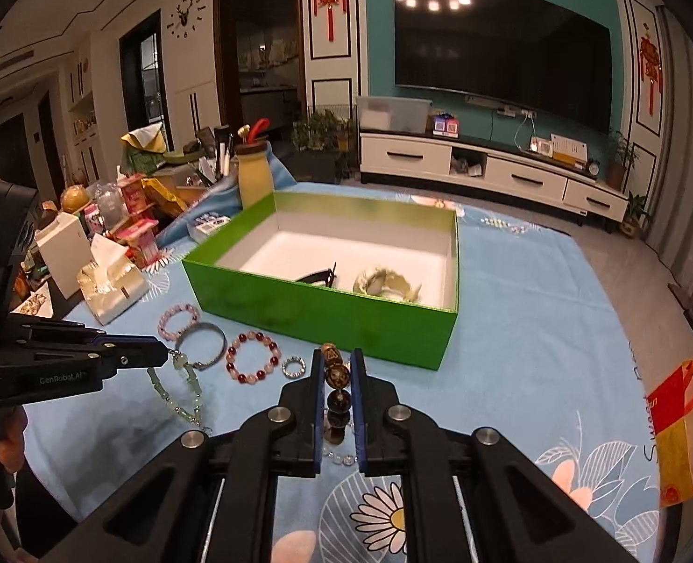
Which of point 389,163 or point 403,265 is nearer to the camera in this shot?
point 403,265

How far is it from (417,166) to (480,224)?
143.1 cm

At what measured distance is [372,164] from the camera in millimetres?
1826

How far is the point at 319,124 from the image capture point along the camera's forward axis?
1.82m

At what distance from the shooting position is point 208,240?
30.7 cm

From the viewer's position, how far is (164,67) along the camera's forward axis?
6.360 feet

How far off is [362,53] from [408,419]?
227.0cm

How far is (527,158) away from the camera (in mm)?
1437

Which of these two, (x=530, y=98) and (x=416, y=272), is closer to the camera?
(x=416, y=272)

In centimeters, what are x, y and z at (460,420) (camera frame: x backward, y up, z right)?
(-20.5, -11.4, 9.5)

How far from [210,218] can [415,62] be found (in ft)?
6.21

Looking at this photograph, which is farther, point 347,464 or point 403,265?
point 403,265

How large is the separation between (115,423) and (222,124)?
2811 millimetres

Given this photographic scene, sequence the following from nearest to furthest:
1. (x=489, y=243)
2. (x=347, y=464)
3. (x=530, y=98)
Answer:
(x=347, y=464) → (x=489, y=243) → (x=530, y=98)

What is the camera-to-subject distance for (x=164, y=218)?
51.3 cm

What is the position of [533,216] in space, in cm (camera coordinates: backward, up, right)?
(-161.2, 44.3, 126.6)

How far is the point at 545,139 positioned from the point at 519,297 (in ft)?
6.52

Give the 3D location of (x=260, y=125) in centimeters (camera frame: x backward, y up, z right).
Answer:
(-46.8, 29.5, -16.0)

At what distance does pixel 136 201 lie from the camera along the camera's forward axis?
1.444ft

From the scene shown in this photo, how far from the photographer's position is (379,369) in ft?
0.83

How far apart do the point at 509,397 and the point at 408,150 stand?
1769 millimetres

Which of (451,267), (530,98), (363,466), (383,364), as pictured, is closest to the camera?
(363,466)

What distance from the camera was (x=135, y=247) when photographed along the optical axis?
36.8 cm
